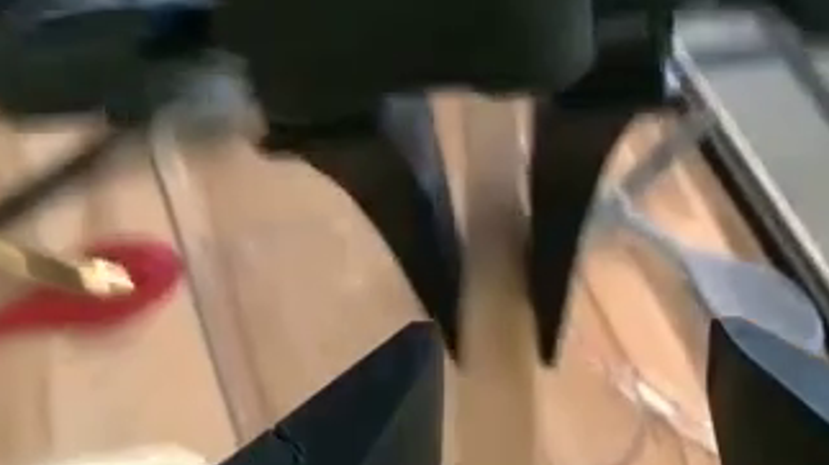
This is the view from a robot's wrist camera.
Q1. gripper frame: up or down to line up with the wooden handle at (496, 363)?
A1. down

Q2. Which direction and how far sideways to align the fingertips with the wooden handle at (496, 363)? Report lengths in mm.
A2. left by 14 millimetres

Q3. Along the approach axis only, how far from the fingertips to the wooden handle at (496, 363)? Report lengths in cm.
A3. about 7.1 centimetres

